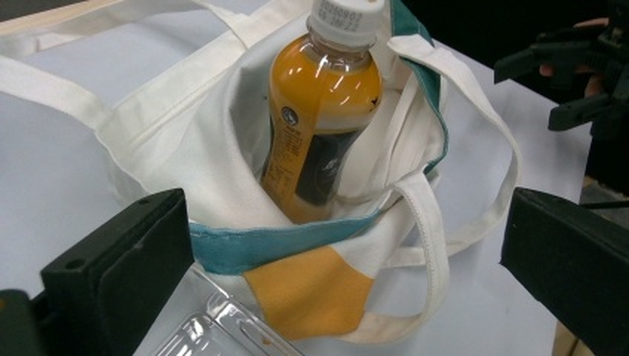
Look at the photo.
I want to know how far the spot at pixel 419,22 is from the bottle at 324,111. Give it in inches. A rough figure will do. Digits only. 8
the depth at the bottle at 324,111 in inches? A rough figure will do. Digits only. 6
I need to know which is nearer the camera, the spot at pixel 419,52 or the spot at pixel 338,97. spot at pixel 338,97
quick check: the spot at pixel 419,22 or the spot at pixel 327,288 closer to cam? spot at pixel 327,288
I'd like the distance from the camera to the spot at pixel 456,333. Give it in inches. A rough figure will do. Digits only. 9
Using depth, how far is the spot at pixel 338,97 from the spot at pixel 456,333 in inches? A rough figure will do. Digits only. 7
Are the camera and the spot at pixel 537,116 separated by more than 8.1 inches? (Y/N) Y
